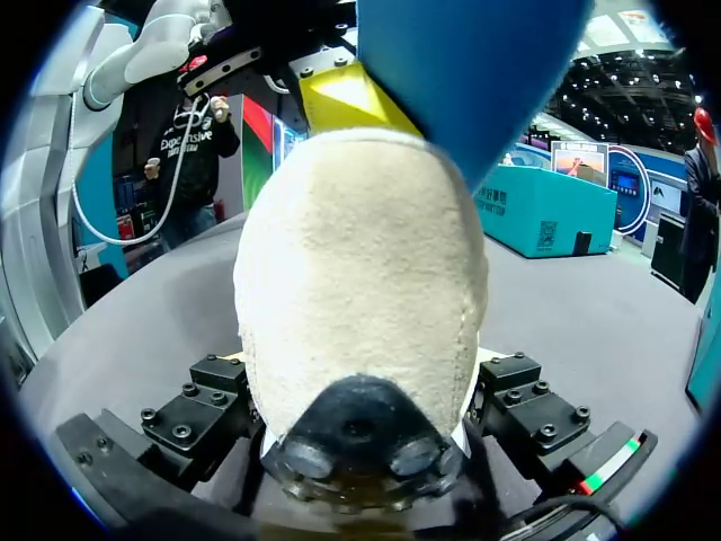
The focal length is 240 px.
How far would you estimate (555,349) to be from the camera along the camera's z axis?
130 millimetres

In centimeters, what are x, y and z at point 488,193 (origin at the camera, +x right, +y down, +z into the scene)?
(24.0, -12.8, 41.1)

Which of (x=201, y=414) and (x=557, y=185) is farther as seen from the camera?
(x=557, y=185)

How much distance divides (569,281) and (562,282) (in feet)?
0.050

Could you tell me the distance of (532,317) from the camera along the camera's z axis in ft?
0.572

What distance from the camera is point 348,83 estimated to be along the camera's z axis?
5.5 centimetres

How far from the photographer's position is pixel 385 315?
0.163 feet

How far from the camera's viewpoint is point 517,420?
0.148ft

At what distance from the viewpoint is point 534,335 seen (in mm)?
151

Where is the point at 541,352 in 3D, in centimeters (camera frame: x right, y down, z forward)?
(13.1, 6.9, 13.2)

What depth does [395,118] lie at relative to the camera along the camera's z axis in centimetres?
5.5

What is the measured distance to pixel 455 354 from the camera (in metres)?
0.052

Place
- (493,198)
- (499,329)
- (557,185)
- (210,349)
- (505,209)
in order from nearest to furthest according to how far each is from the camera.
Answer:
(210,349), (499,329), (557,185), (505,209), (493,198)

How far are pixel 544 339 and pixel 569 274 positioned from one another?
190mm

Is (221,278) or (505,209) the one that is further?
(505,209)

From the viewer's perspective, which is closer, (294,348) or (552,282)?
(294,348)

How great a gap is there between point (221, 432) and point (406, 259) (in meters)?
0.070

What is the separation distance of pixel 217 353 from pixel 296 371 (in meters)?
0.134

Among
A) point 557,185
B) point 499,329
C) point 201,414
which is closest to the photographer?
point 201,414

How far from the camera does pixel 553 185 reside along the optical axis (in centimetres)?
26.4

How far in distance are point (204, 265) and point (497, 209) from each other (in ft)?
1.627

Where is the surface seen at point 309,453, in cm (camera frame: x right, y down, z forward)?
(-1.3, 4.7, 4.2)
